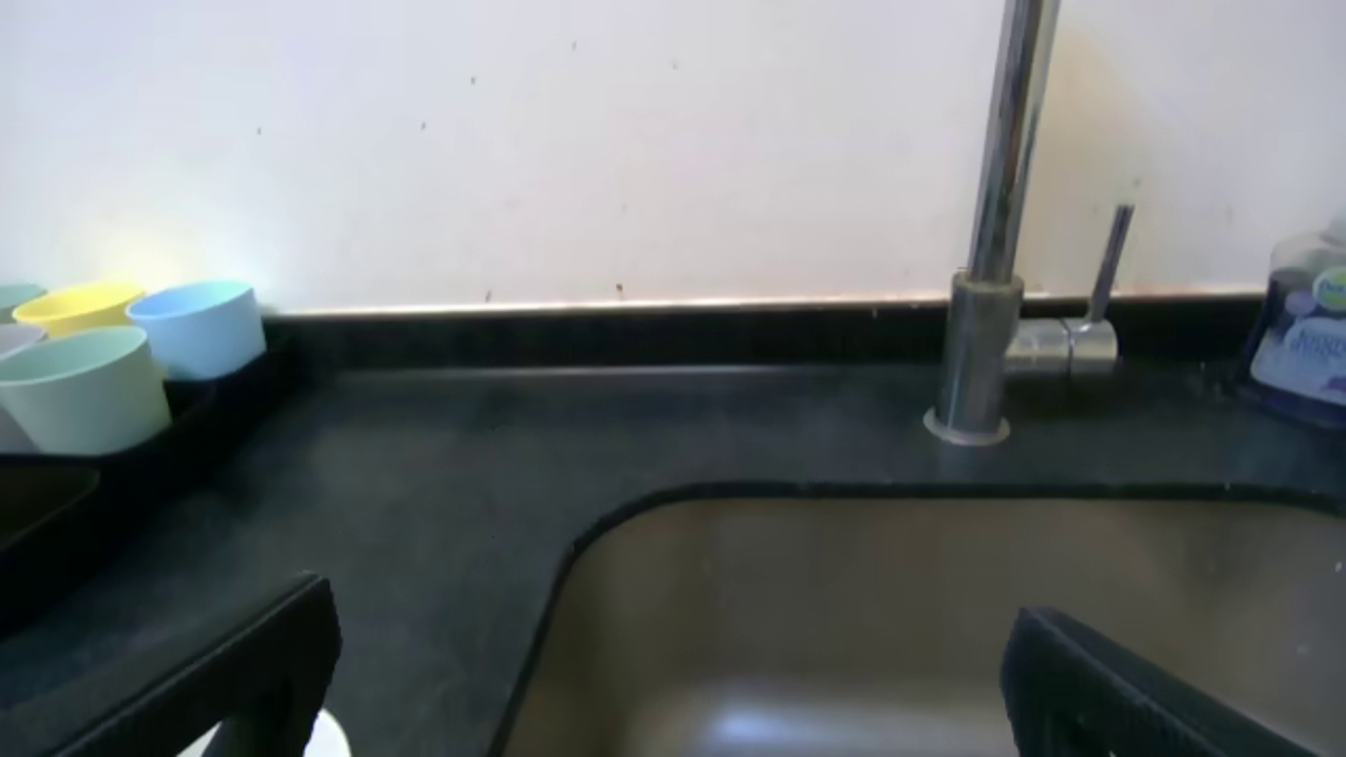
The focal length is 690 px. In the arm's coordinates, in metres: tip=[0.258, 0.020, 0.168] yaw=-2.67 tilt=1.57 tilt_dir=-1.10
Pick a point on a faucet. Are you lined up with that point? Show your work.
Faucet: at (1000, 251)
Going straight down, the gripper lands: below the picture
Error right in the picture ≈ 0.165 m
Error up in the picture ≈ 0.285 m
Picture right, in the arm's axes = (cos(yaw), sin(yaw)) = (cos(-2.67), sin(-2.67)) = (-0.891, -0.454)
Picture up, in the arm's axes = (-sin(yaw), cos(yaw)) = (0.454, -0.891)
Move = error right × picture right + error up × picture up = 0.165 × (-0.891, -0.454) + 0.285 × (0.454, -0.891) = (-0.018, -0.329) m
Goal = tip + move = (0.258, 0.020) + (-0.018, -0.329) = (0.240, -0.309) m
Length of the move = √((-0.018)² + (-0.329)²) = 0.329 m
Lined up (within 0.02 m)? 0.329 ≥ 0.02, so no
